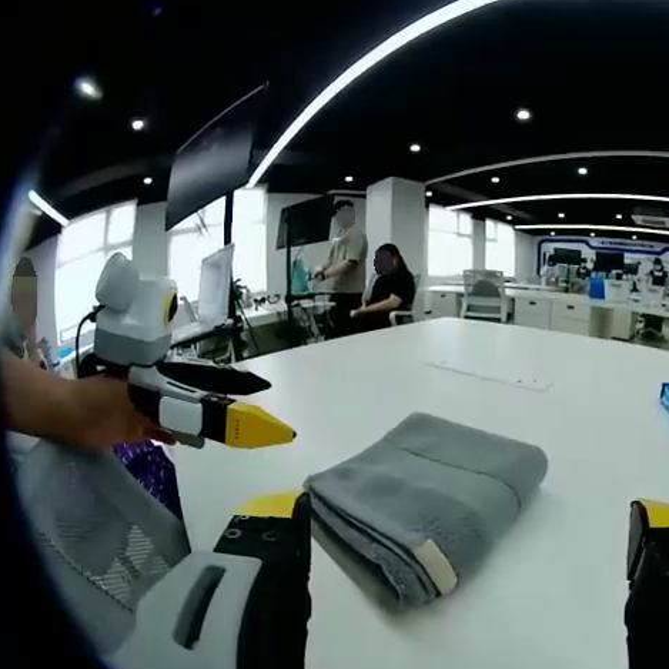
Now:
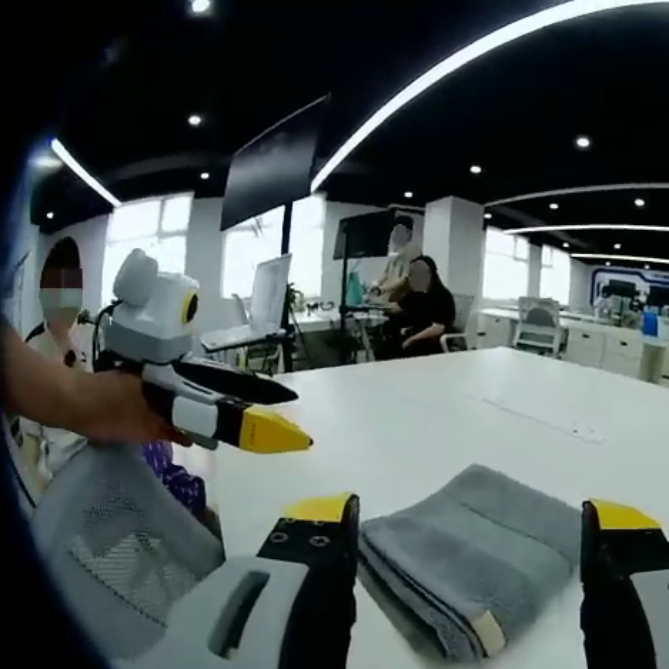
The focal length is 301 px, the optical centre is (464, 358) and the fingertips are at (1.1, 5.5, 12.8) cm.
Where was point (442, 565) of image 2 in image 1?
[385, 503]
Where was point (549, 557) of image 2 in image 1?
[497, 490]
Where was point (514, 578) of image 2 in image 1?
[458, 510]
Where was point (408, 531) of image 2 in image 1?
[352, 478]
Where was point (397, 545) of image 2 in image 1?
[341, 492]
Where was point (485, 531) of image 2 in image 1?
[428, 470]
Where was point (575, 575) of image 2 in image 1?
[526, 508]
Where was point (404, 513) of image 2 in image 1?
[348, 463]
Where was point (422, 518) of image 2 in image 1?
[366, 466]
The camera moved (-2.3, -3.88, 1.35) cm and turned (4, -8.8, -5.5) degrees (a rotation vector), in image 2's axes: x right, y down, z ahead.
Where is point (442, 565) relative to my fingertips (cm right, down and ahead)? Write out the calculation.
Same point in image 1: (385, 503)
Lens distortion: too large to triangulate
Estimated depth ≈ 19.1 cm
Right of the camera ≈ -1.7 cm
Down from the camera ≈ 15.9 cm
Offset = (right, down, depth) - fingertips = (-1.7, 15.9, 19.1) - (1.1, 5.5, 12.8) = (-2.8, 10.4, 6.3) cm
Between the fingers? no
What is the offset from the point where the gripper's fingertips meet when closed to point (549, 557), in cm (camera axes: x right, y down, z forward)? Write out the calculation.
Same point in image 1: (497, 490)
Lens distortion: too large to triangulate
Estimated depth ≈ 20.3 cm
Right of the camera ≈ 7.0 cm
Down from the camera ≈ 16.4 cm
Offset = (right, down, depth) - fingertips = (7.0, 16.4, 20.3) - (1.1, 5.5, 12.8) = (5.9, 10.9, 7.5) cm
Between the fingers? no
